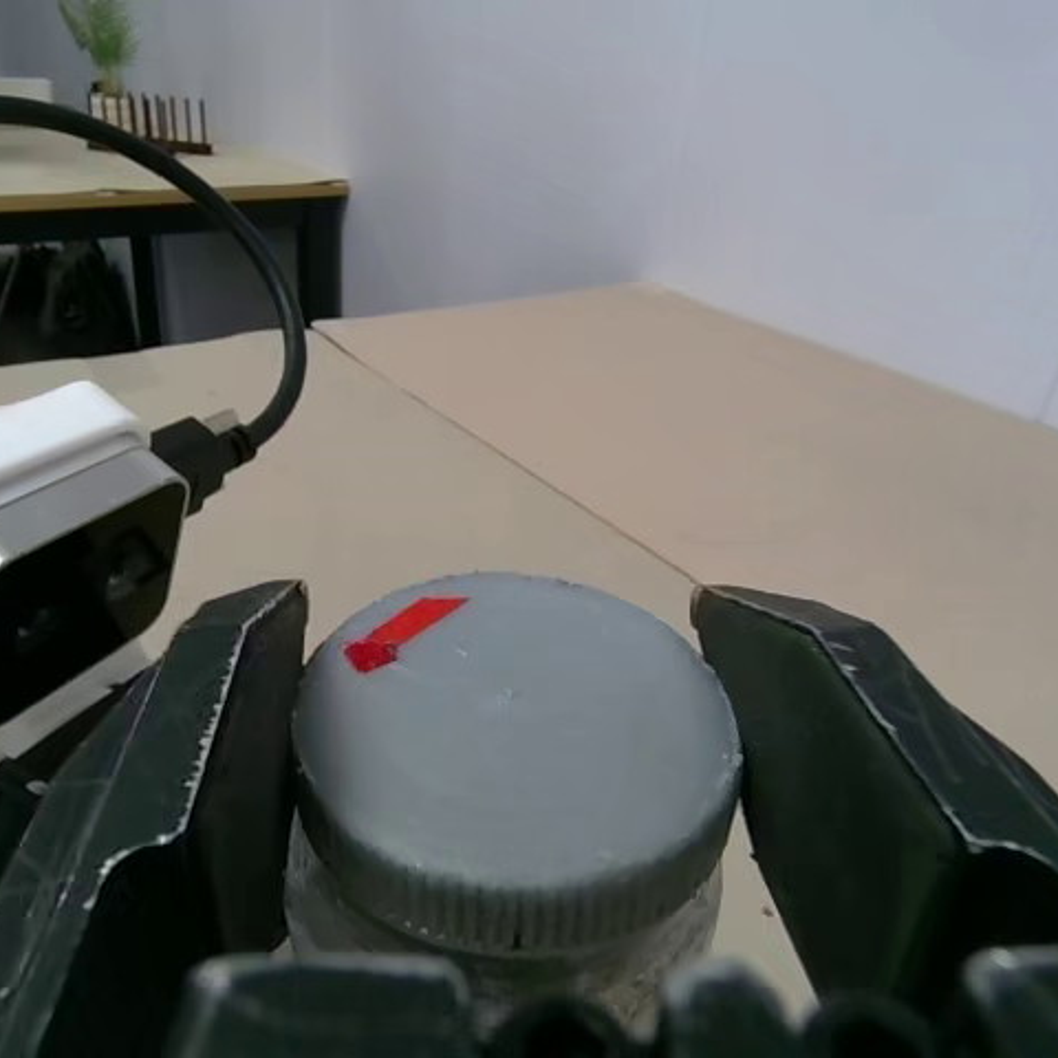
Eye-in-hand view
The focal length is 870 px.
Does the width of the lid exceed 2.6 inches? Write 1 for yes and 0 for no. 0
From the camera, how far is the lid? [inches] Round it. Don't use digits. Three inches.
